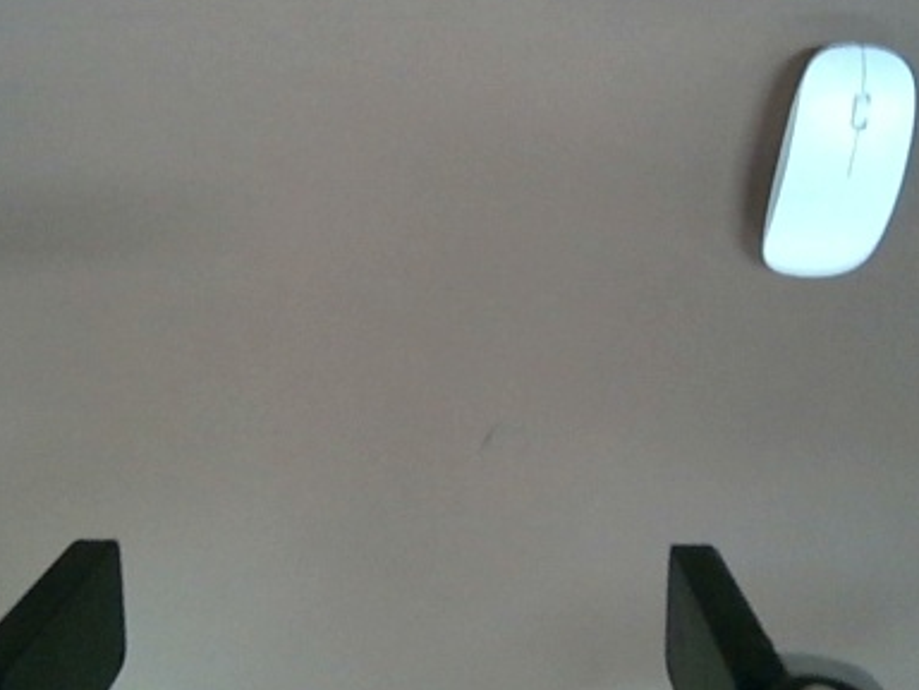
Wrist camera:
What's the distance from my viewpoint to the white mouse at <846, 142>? About 41.4 cm from the camera.
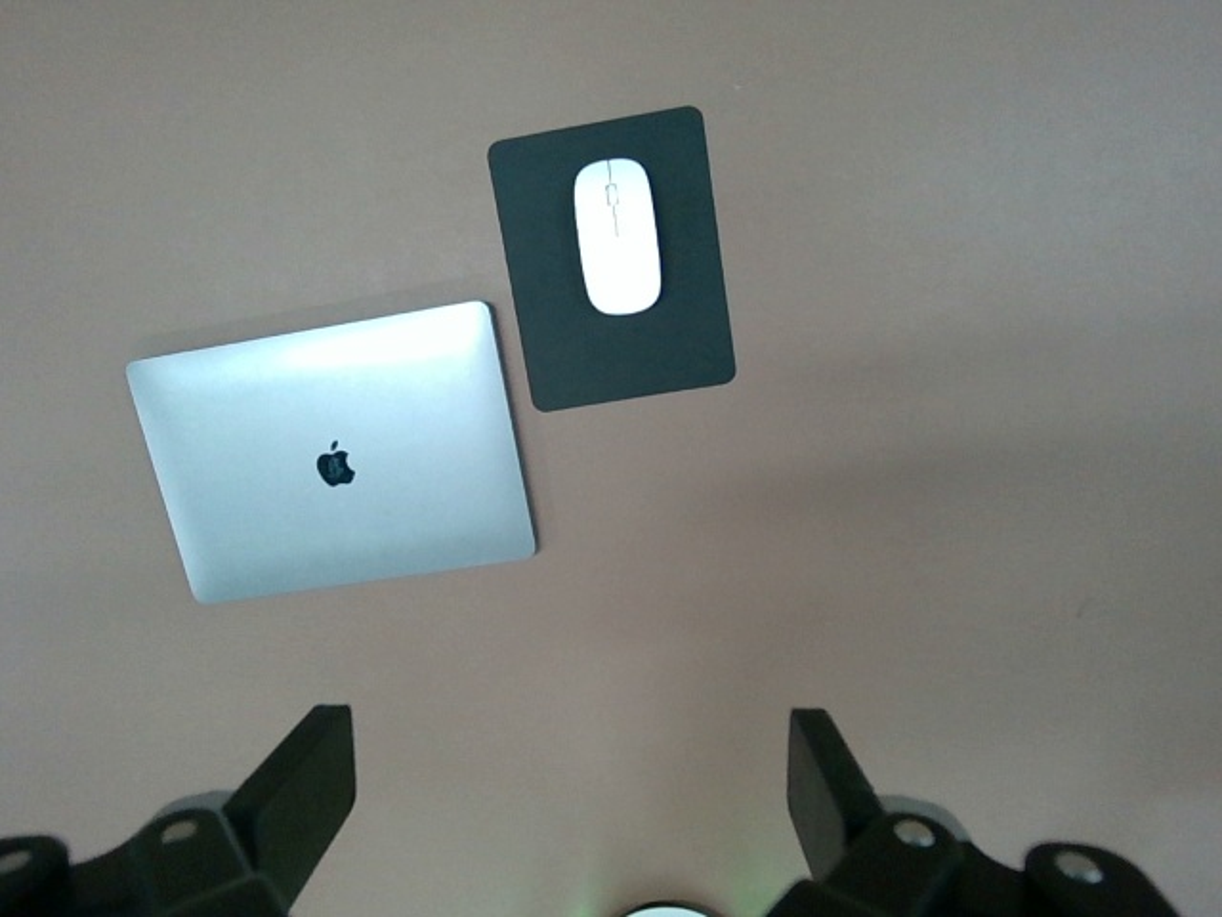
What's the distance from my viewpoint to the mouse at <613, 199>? About 54.5 cm from the camera.
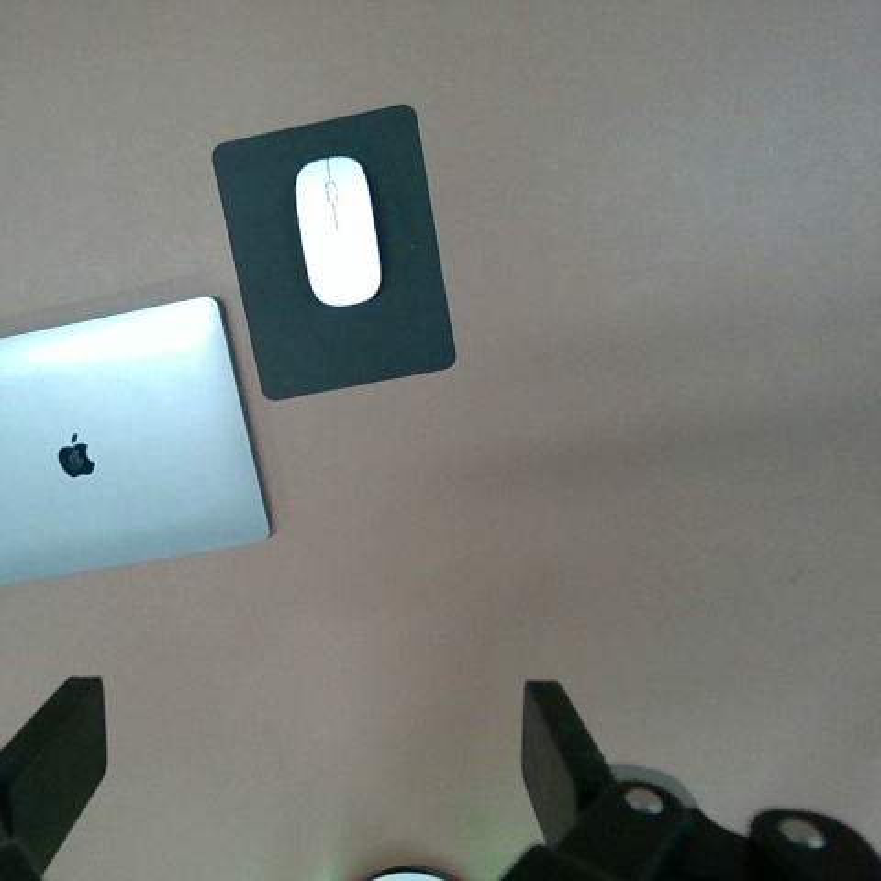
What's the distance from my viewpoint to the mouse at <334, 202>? About 54.8 cm from the camera.
